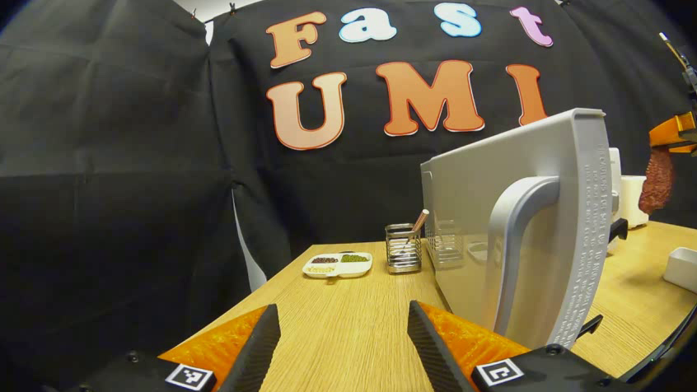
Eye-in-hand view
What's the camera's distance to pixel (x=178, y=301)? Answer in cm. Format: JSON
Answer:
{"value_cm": 62.1}
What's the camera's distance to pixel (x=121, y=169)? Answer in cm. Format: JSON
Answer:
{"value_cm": 47.9}
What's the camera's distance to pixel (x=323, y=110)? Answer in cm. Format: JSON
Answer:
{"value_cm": 86.8}
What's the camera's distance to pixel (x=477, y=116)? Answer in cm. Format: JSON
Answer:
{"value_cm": 79.2}
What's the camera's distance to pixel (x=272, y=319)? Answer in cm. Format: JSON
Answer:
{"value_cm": 12.6}
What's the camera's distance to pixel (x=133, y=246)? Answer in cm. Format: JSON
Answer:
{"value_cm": 49.4}
